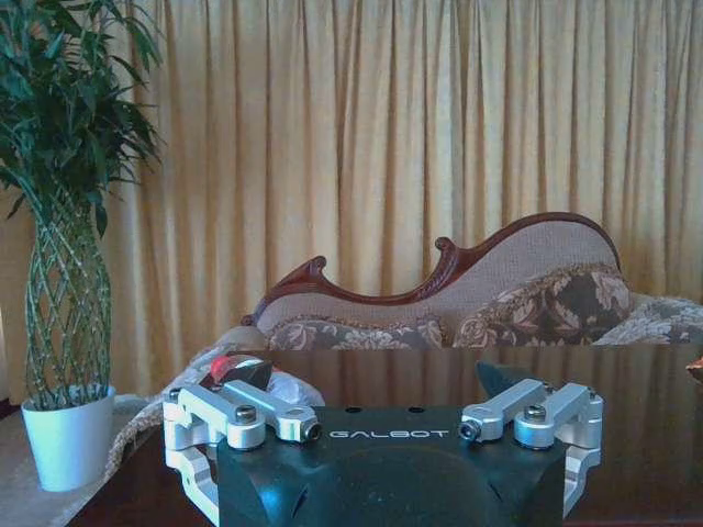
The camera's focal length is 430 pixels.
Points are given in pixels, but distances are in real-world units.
Operator: How far is point (653,161) from point (319,191)?
Robot: Approx. 1.92 m.
Operator: Give me the depth of point (319,191).
Robot: Approx. 2.41 m.
Operator: Distance between point (282,208) and point (529,171) please
Robot: Approx. 1.43 m.
Operator: Depth to point (529,171), please.
Robot: Approx. 2.48 m.
